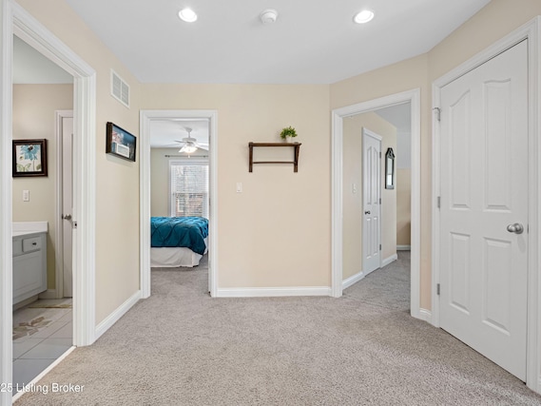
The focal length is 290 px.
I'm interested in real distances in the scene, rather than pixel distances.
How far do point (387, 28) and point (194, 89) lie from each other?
2.04 metres

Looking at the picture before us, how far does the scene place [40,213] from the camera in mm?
3217

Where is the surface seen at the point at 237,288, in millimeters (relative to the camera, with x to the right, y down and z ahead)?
(-366, 956, 3202)

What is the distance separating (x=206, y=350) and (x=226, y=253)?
1244 mm

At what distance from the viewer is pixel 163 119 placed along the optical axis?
3276 millimetres

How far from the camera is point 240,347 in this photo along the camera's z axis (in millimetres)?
2097

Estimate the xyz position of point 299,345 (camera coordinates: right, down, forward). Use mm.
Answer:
(222, 1057, 2104)

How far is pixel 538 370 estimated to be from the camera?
1.53m

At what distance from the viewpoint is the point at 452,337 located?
217 cm

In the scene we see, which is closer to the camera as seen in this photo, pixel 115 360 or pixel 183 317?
pixel 115 360

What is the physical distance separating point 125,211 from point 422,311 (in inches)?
116

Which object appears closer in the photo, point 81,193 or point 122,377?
point 122,377

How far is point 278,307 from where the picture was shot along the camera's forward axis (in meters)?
2.86

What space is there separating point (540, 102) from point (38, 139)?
4.34 metres

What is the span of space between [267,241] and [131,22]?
2291mm

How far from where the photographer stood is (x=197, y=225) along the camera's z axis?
15.4ft

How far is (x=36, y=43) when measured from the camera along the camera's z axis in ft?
5.73

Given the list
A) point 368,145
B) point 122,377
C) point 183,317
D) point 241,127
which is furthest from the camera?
point 368,145

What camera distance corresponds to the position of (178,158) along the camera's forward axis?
24.7 ft

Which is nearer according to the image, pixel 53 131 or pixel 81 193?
pixel 81 193

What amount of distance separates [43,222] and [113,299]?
141 cm

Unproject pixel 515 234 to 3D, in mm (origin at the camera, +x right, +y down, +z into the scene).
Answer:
(1503, 192, 1682)

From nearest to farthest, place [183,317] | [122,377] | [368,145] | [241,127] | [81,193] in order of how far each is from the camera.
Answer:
[122,377] < [81,193] < [183,317] < [241,127] < [368,145]
